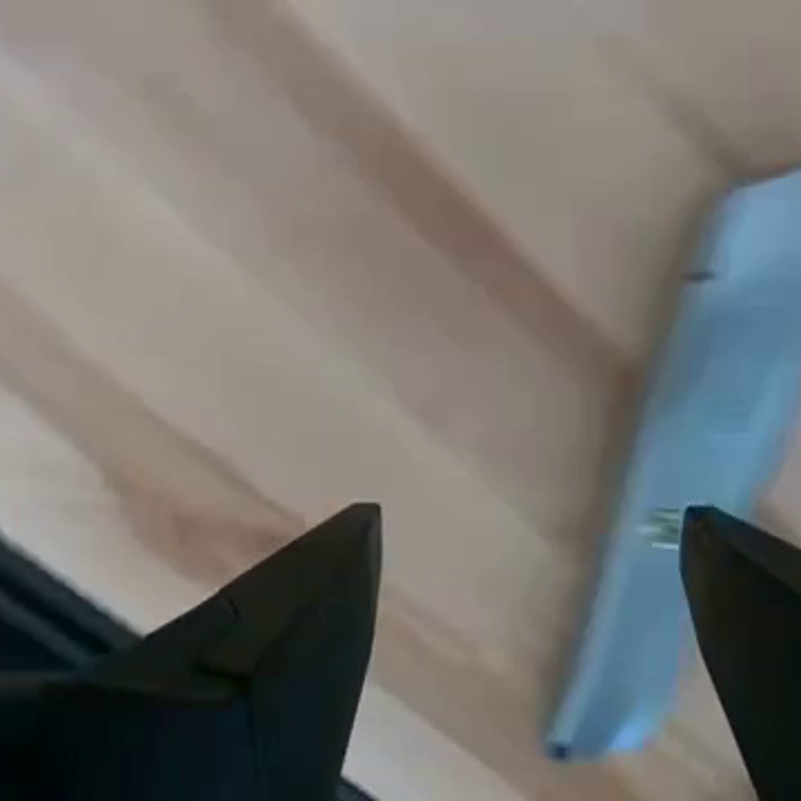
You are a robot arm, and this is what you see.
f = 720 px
Would the grey-blue utility knife @ (699, 455) remain out ahead of the end effector after it moves 20 mm forward? Reply YES or NO.
Answer: YES
Looking at this frame, should the TCP go left to align with the grey-blue utility knife @ (699, 455)? Reply YES or NO.
Answer: NO
